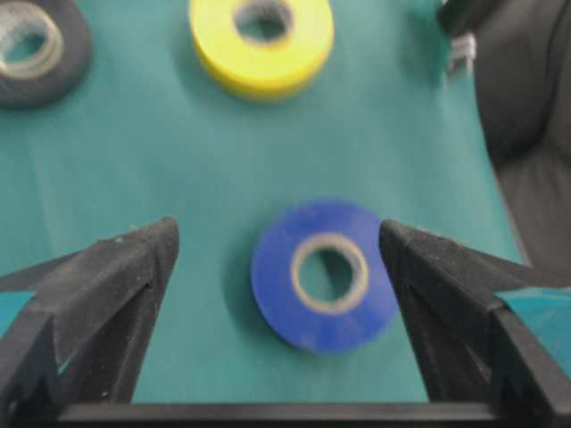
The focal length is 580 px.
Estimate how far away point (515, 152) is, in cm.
71.2
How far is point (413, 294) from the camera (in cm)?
14.5
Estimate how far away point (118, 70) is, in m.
0.310
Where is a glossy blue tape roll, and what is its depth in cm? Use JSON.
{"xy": [316, 325], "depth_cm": 26.9}
